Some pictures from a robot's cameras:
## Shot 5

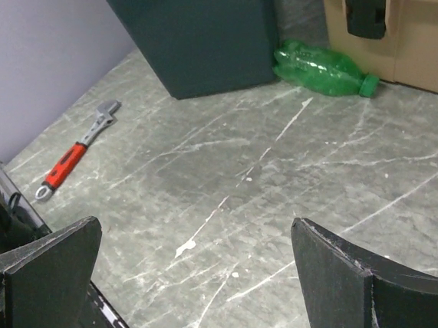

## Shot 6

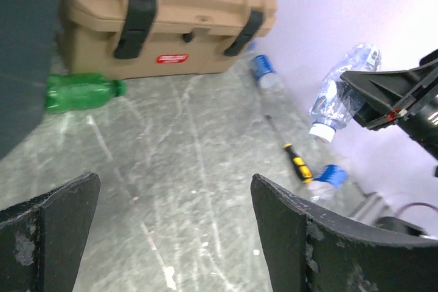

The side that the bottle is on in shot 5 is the right.
